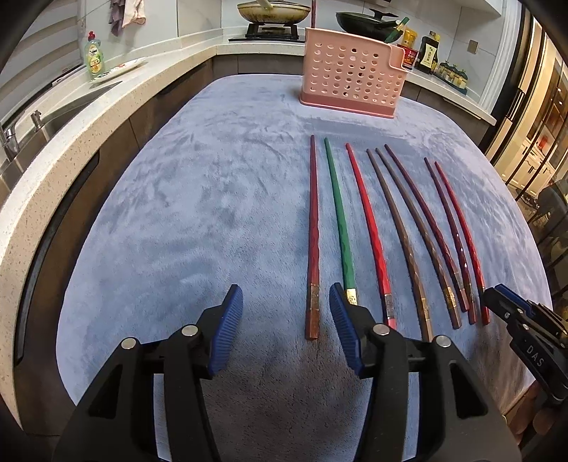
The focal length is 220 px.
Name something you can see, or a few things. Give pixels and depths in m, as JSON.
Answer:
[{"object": "worktop", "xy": [185, 227], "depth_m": 0.176}, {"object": "pink rack", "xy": [351, 76], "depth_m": 0.283}]

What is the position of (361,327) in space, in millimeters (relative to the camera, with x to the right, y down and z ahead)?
(31, 40, 79)

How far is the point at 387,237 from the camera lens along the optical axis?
7.21 inches

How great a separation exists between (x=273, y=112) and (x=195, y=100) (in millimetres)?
171

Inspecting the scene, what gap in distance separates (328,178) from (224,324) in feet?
0.592

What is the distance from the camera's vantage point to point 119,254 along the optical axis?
0.510 feet

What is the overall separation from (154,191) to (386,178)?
261 mm

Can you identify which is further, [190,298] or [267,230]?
[267,230]

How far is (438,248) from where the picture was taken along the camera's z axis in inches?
7.05

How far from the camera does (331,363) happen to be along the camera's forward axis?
0.123m

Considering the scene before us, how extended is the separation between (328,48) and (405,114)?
0.229 metres

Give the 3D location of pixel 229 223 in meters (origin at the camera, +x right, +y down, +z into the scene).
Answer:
(-0.047, -0.006, 0.182)

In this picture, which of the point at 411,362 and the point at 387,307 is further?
the point at 387,307

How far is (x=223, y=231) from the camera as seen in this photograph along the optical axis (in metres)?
0.177

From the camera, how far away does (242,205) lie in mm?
194

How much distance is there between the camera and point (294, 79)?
43.3cm

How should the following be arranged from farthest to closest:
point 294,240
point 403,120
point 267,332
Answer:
point 403,120 > point 294,240 > point 267,332

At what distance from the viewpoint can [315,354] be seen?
126mm
